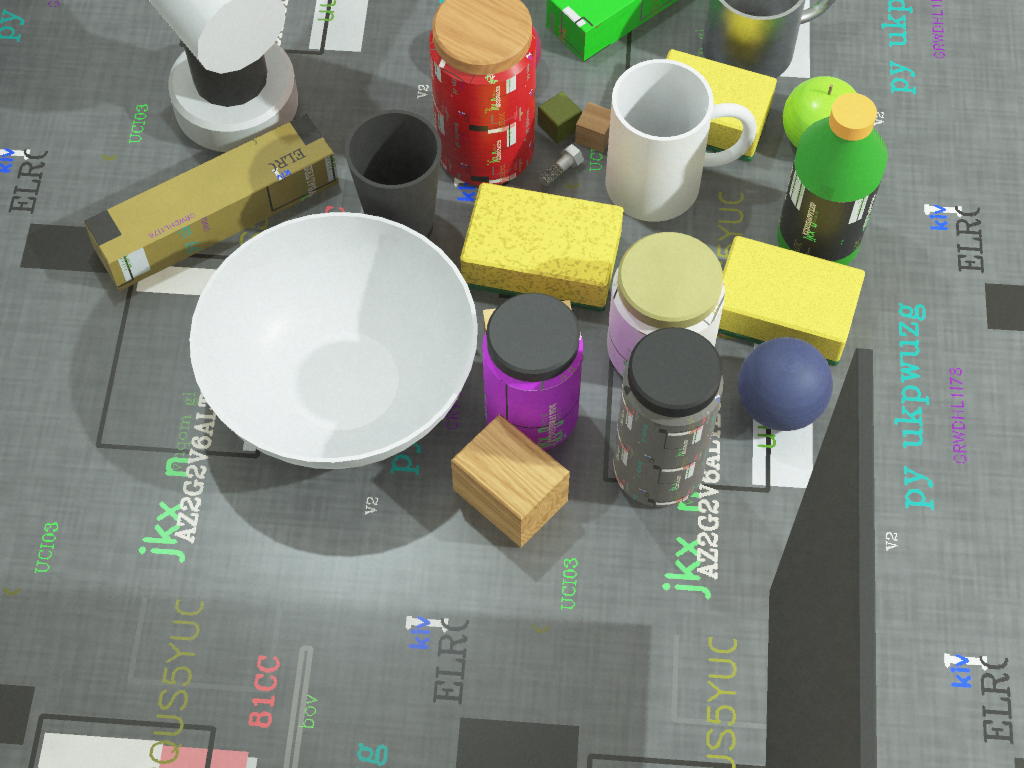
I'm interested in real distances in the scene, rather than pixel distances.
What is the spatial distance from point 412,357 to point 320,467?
13.3 cm

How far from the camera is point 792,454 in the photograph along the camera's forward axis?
1215mm

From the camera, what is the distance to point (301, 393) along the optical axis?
1234 mm

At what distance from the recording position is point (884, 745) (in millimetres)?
1117

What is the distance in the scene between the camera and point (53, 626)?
3.793ft

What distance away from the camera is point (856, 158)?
1178 millimetres

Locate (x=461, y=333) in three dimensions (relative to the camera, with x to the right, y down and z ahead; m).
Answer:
(-0.035, -0.035, 1.207)

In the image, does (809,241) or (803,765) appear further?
(809,241)

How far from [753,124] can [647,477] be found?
0.943 feet

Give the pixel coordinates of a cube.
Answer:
[593, 127]

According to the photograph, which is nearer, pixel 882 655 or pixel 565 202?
pixel 882 655

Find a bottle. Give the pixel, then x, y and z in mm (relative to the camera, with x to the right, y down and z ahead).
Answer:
(834, 182), at (221, -138, 1188)

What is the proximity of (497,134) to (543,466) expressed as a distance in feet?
0.855

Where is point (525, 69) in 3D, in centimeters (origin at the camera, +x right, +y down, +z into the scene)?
(0.9, -22.1, 121.5)

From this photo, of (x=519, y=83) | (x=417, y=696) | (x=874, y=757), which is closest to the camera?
(x=874, y=757)

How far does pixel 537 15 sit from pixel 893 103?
0.960 ft

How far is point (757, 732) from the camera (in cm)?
112.1

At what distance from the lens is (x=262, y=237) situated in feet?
3.986

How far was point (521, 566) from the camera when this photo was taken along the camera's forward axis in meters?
1.176
